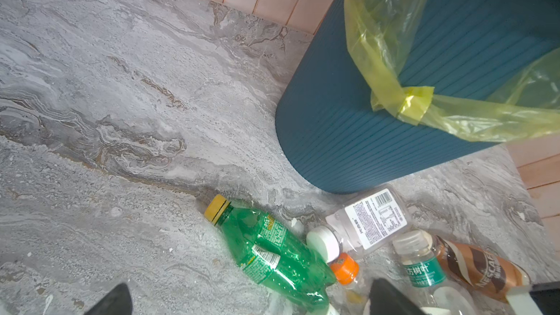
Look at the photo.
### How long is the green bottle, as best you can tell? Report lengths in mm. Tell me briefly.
Maybe 157 millimetres.

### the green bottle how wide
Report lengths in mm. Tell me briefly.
It's about 64 millimetres across.

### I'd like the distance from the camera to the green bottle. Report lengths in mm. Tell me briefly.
Estimated at 253 millimetres.

